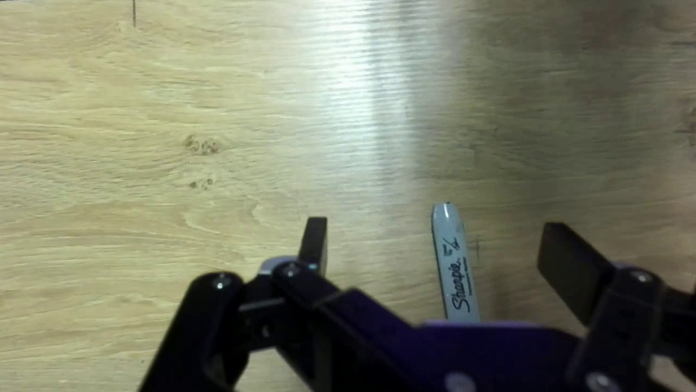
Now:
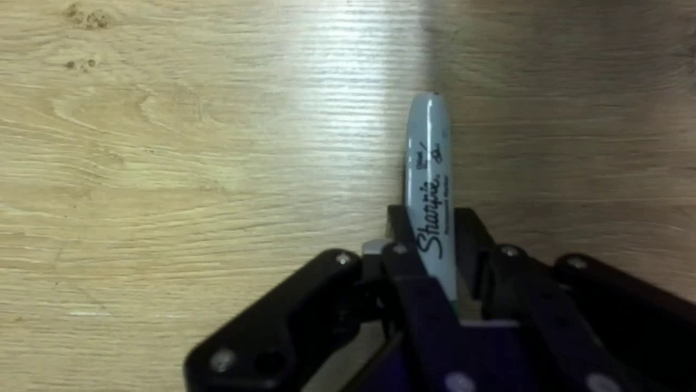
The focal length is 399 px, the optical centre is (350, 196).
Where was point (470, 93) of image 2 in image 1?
[512, 178]
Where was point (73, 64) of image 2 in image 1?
[195, 184]
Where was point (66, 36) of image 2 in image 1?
[187, 162]
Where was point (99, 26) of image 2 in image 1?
[211, 151]
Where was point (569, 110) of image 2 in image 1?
[594, 185]
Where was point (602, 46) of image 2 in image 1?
[616, 130]
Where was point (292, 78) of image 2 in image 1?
[368, 179]
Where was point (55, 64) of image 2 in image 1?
[182, 185]
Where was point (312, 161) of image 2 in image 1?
[390, 244]
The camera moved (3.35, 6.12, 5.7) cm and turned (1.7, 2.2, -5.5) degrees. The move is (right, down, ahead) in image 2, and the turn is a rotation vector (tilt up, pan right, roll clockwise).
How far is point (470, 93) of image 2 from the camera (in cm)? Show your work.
Match in image 1: (512, 178)
Lens distortion: small
With the camera's turn undone = (512, 178) rotated by (-1.7, -2.2, 5.5) degrees = (495, 205)
Shift in y = 205 − 93 = 112 px
Pixels from centre = 205 − 196 = 9 px
Depth = (focal length × move down − pixels from centre × move ahead) ÷ shift = (399 × 6.12 − 9 × 5.7) ÷ 112 = (2441.88 − 51.3) ÷ 112 = 2390.58 ÷ 112 = 21.3 cm
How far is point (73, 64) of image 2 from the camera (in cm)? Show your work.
Match in image 1: (195, 184)
Lens distortion: small
With the camera's turn undone = (195, 184) rotated by (-1.7, -2.2, 5.5) degrees = (179, 180)
Shift in y = 180 − 64 = 116 px
Pixels from centre = 180 − 196 = -16 px
Depth = (focal length × move down − pixels from centre × move ahead) ÷ shift = (399 × 6.12 − (-16) × 5.7) ÷ 116 = (2441.88 − (-91.2)) ÷ 116 = 2533.08 ÷ 116 = 21.8 cm
